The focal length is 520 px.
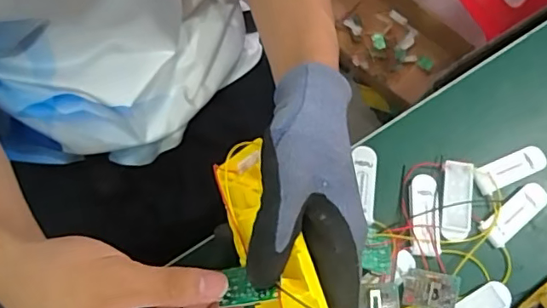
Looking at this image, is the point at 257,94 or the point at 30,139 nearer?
the point at 30,139

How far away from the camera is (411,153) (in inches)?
15.67

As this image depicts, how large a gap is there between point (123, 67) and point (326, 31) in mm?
176

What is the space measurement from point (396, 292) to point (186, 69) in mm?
257

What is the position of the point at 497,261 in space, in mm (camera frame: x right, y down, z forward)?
(160, 77, 381)

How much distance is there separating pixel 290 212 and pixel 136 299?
91mm

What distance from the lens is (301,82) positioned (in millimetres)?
322

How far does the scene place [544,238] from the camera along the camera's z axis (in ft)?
1.280

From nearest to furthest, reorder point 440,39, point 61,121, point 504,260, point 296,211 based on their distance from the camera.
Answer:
point 296,211 → point 504,260 → point 61,121 → point 440,39

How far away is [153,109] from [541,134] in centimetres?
31.9

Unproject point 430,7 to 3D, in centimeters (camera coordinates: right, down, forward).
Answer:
(37.5, -35.2, 123.7)

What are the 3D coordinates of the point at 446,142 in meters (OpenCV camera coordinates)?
(0.132, -0.009, 0.400)

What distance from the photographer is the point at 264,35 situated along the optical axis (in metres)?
0.401

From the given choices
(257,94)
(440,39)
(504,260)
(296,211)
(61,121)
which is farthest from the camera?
(440,39)

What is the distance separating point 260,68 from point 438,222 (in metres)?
0.246

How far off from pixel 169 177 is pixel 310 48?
0.705 feet

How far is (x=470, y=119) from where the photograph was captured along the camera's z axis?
1.337 ft

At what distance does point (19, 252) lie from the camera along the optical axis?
0.920 feet

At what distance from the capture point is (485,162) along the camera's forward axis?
396 millimetres

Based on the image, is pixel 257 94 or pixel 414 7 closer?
pixel 257 94

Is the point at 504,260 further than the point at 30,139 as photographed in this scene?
No

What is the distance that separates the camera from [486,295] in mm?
369

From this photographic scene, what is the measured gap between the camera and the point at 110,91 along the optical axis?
0.419 meters
